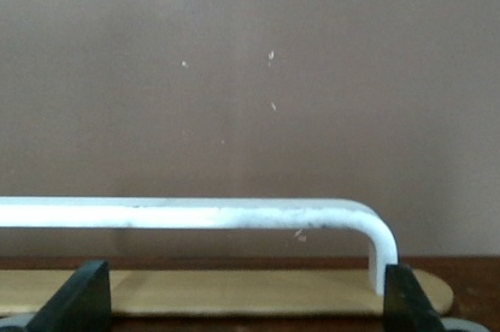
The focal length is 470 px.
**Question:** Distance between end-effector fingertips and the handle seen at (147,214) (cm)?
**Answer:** My estimate: 4.8 cm.

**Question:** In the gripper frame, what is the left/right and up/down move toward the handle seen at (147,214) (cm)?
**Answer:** Move 3.9 cm left and 2.2 cm up.

